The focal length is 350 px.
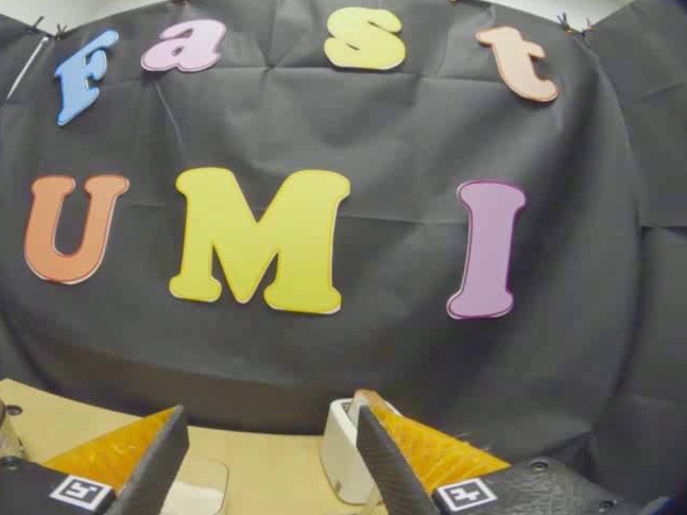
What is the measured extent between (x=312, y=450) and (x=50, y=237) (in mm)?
861

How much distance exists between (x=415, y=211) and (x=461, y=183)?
125 millimetres

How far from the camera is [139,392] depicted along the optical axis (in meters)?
0.634

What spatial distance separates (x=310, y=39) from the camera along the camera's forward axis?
0.724 m

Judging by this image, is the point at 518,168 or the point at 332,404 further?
the point at 518,168

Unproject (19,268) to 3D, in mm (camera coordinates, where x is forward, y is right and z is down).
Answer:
(624, -837, 10)

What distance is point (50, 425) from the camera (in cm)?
47.8

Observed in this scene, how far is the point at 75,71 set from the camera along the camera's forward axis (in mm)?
692

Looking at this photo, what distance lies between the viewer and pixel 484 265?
653 millimetres

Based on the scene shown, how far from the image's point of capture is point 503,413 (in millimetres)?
665

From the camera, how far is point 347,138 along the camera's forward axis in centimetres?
69.8

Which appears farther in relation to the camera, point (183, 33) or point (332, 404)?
point (183, 33)

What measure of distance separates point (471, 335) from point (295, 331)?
14.09 inches

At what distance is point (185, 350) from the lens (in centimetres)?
63.8

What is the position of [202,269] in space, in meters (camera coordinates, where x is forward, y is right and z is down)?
(0.651, -0.277, 0.023)

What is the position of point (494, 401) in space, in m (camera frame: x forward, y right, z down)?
(0.674, 0.358, 0.348)

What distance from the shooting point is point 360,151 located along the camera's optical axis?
2.270ft

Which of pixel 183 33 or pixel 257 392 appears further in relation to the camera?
pixel 183 33

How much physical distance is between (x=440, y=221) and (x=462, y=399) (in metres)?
0.439

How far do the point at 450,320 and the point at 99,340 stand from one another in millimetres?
764

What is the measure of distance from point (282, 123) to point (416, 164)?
0.294 m
